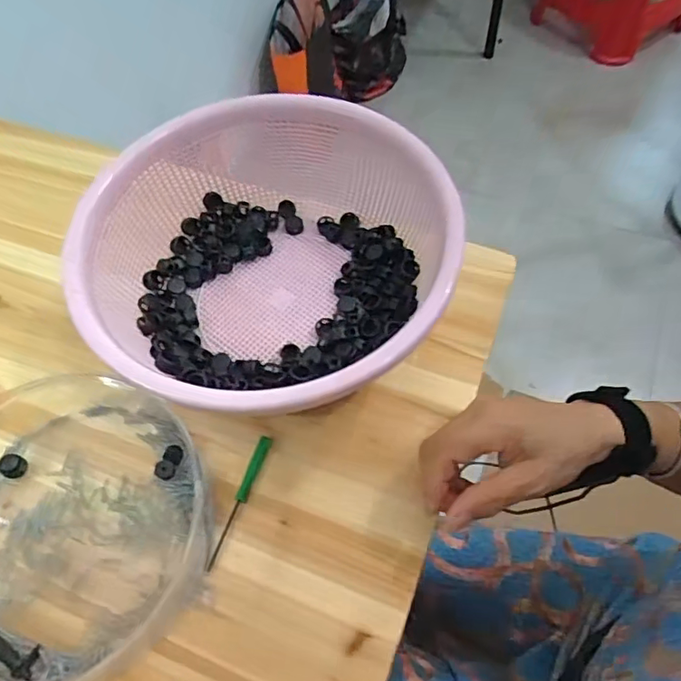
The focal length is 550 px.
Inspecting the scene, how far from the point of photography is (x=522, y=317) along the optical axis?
150.7 cm

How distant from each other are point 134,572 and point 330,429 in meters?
0.17

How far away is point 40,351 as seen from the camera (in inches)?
18.66

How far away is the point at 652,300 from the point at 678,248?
155 millimetres

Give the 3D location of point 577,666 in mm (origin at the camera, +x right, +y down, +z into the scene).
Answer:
(195, 268, 454)

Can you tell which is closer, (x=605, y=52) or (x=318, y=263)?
(x=318, y=263)

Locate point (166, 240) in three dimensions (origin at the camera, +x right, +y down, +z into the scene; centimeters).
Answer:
(-15.6, -8.9, 49.2)

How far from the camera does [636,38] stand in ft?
7.29

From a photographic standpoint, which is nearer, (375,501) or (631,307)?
(375,501)

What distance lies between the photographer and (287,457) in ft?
1.36

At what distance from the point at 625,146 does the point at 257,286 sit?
5.129ft

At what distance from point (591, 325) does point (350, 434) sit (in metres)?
1.27

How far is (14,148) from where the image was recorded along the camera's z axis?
0.60 meters

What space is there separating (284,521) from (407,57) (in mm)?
1791

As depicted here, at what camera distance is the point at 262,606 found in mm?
368

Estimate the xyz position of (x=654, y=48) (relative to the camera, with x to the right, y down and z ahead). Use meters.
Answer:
(1.061, -0.988, 1.864)

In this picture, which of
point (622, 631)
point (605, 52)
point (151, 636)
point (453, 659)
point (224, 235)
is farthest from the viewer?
point (605, 52)

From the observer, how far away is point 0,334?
487 mm

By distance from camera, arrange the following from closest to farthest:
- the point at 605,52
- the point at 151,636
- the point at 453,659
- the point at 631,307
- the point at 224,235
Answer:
the point at 151,636 < the point at 224,235 < the point at 453,659 < the point at 631,307 < the point at 605,52

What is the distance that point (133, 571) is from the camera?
1.239 ft

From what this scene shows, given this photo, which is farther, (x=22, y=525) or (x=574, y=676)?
(x=574, y=676)

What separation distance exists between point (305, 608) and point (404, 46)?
1.85 meters

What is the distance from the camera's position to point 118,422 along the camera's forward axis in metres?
0.44
